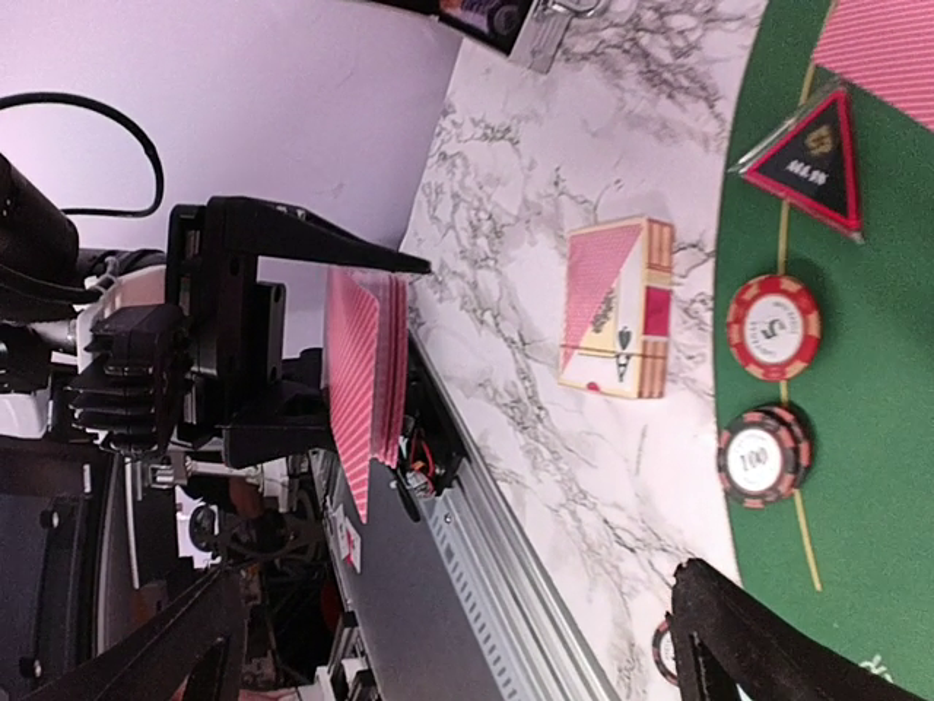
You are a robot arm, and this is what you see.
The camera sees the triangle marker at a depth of 16.1 centimetres.
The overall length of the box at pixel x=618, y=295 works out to 8.9 centimetres.
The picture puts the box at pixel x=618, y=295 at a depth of 24.6 centimetres.
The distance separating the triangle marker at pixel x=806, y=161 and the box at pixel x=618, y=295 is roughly 11.6 centimetres.
